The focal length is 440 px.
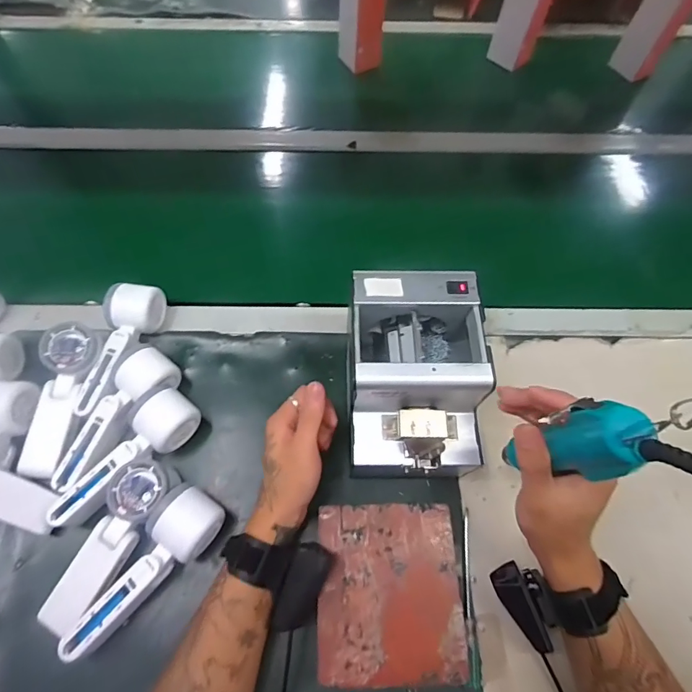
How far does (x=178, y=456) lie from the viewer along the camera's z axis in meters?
0.492

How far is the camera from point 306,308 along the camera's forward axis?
0.571 m

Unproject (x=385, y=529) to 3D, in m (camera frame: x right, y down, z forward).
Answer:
(0.038, 0.177, 0.432)

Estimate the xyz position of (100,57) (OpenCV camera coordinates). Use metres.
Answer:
(-0.502, -0.590, 0.868)

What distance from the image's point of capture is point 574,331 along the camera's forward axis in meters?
0.572

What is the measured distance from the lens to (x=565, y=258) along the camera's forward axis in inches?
50.24

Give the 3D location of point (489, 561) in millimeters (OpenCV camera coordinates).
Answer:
(144, 218, 455)

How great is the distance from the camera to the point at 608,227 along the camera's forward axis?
119.9 cm

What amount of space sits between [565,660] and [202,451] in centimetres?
40.3

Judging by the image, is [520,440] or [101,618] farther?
[101,618]

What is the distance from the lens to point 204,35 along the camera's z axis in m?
0.849

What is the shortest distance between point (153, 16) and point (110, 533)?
3.106ft

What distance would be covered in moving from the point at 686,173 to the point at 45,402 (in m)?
1.345

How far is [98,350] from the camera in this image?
49.7 centimetres

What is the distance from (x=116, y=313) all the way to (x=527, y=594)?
511 millimetres

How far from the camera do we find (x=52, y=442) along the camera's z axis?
0.471m

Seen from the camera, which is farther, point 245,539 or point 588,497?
point 245,539

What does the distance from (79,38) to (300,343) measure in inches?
32.78

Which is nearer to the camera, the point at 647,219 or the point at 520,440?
the point at 520,440

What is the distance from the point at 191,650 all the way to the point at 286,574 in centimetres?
9.3

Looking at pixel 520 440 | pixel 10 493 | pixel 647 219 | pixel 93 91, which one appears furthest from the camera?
pixel 647 219

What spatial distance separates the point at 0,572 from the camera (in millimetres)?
447

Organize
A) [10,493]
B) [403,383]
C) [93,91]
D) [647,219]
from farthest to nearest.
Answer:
1. [647,219]
2. [93,91]
3. [10,493]
4. [403,383]
